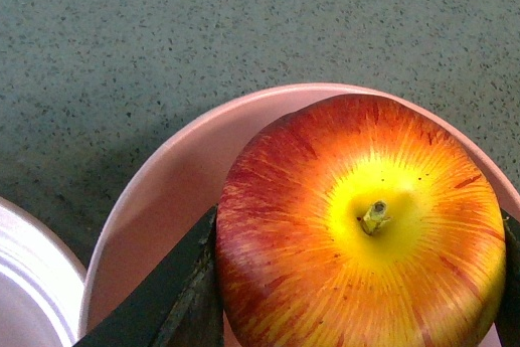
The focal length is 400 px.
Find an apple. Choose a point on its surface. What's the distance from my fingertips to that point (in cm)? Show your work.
Where the fingertips would meet: pixel (343, 210), depth ≈ 10.2 cm
Apple: pixel (361, 240), depth ≈ 8.0 cm
Ahead = object depth − fingertip depth = 8.0 − 10.2 = -2.2 cm
Right of the fingertips ≈ 0.2 cm
Down from the fingertips ≈ 0.2 cm
Distance = √(ahead² + right² + down²) = √((-2.2)² + 0.2² + 0.2²) = 2.2 cm
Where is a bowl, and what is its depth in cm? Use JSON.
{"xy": [175, 185], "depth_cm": 12.2}
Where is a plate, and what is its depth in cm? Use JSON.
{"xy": [34, 275], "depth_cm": 13.1}
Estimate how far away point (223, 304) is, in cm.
8.1
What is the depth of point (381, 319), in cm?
7.2
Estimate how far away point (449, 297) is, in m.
0.074
